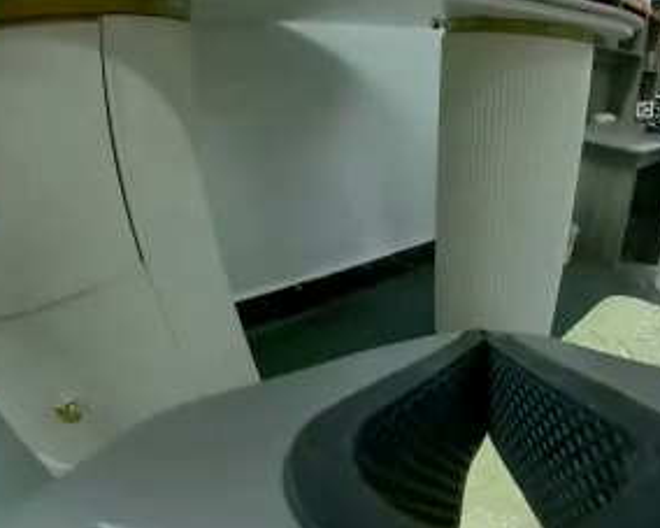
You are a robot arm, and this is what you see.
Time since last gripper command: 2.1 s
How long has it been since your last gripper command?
2.1 seconds
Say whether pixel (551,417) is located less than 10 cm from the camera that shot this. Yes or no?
yes
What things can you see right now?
White columns, a wall, a desk with shelves, a pale patterned surface, gripper fingers
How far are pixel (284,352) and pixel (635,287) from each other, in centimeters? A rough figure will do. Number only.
104
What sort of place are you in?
An indoor room with a dark green floor
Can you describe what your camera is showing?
Beyond my dark textured gripper fingers, there are pale column-like furniture supports in front of a plain wall with a dark baseboard, and a desk with shelves at the right.
